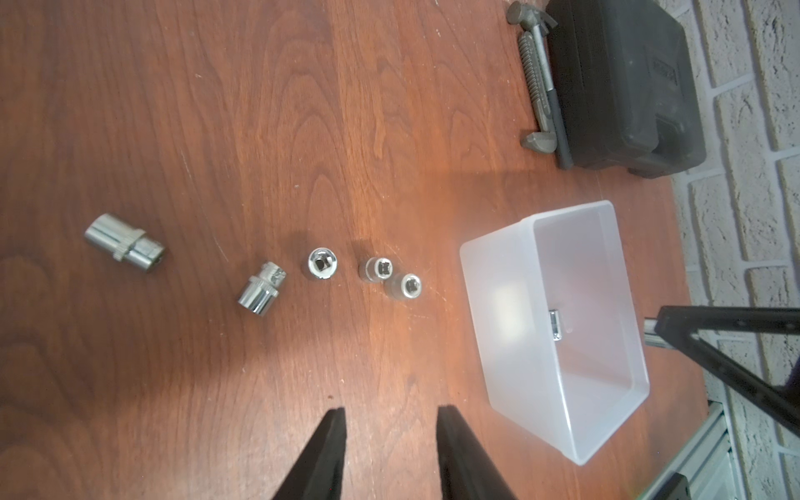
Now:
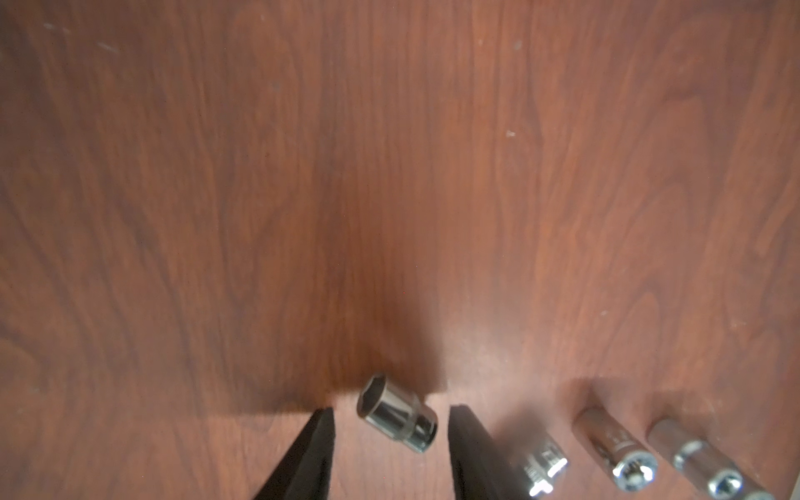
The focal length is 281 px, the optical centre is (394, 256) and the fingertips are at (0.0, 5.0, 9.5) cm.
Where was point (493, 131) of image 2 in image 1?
[185, 72]
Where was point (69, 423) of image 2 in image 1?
out of view
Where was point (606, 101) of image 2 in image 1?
[257, 69]
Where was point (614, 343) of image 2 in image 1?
[311, 207]
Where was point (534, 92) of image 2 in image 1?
[209, 57]
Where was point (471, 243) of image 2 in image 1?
[183, 135]
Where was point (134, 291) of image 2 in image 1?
out of view
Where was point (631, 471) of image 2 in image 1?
[320, 260]
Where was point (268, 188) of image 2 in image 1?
out of view
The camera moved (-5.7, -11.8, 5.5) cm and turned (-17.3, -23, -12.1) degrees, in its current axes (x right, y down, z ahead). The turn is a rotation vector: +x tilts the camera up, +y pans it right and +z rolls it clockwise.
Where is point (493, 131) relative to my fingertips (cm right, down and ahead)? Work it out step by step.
Match in image 1: (185, 72)
Lens distortion: small
With the camera's turn undone = (185, 72) rotated by (17.3, 23, 12.1) degrees = (344, -64)
Parallax in y = -64 − 131 = -195 px
Pixels from centre = -64 − 256 = -320 px
Depth = (focal length × move down − pixels from centre × move ahead) ÷ parallax = (281 × (-11.8) − (-320) × 5.5) ÷ (-195) = (-3315.8 − (-1760)) ÷ (-195) = -1555.8 ÷ (-195) = 8.0 cm
Right of the camera ≈ 2.8 cm
Down from the camera ≈ -3.4 cm
Offset = (right, down, depth) − fingertips = (2.8, -3.4, 8.0) − (0.0, 5.0, 9.5) = (2.8, -8.4, -1.5) cm
Between the fingers? no
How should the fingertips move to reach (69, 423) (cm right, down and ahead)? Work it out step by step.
Match in image 1: out of view, so can't triangulate
Depth ≈ 9.4 cm
Right of the camera ≈ -10.9 cm
Down from the camera ≈ 5.2 cm
Offset = (right, down, depth) − fingertips = (-10.9, 5.2, 9.4) − (0.0, 5.0, 9.5) = (-10.9, 0.2, -0.1) cm
Between the fingers? no
